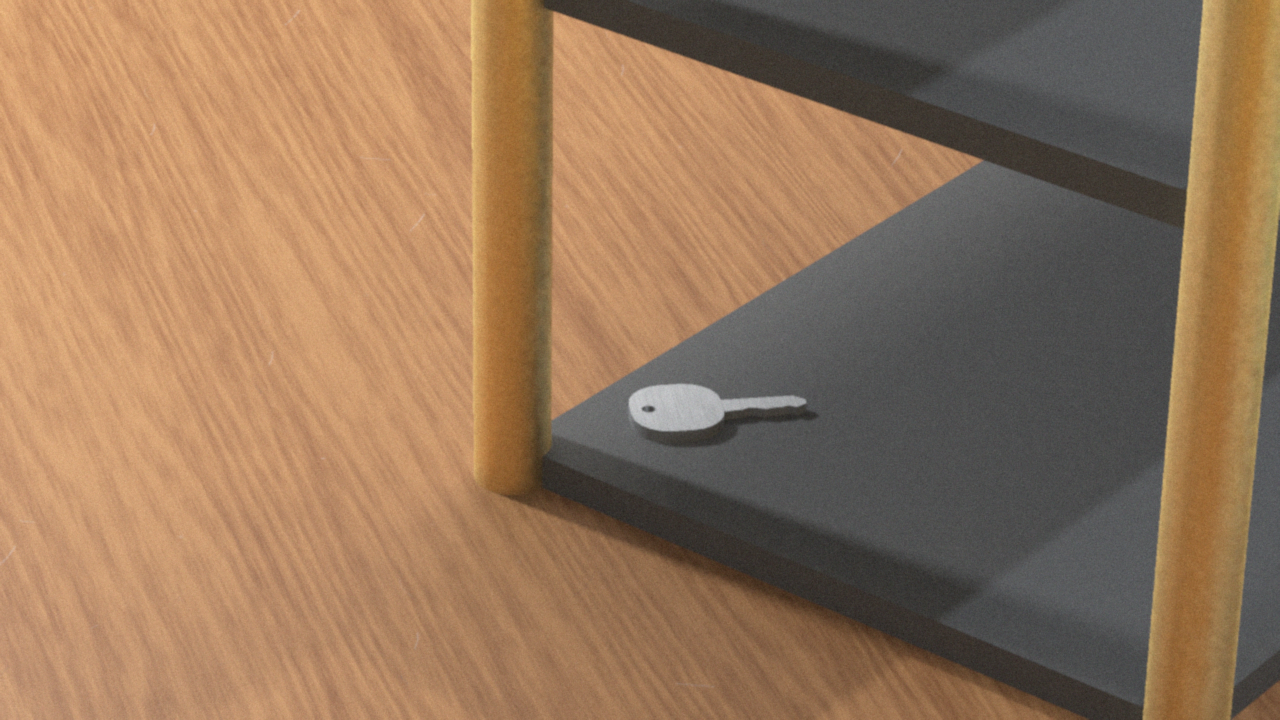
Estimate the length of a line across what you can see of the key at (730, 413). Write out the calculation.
True size ≈ 4.9 cm
Edge pixels: (629, 413), (800, 413)
Apparent size = 800 − 629 = 171 px
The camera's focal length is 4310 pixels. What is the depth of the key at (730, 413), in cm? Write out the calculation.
Depth = focal length × true size / apparent size = 4310 × 4.9 / 171 = 123.5 cm
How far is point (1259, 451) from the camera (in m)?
1.206
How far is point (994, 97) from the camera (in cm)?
106.4
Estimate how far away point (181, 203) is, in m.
1.352
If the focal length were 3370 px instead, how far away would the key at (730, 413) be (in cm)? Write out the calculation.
Depth = focal length × true size / apparent size = 3370 × 4.9 / 171 = 96.6 cm
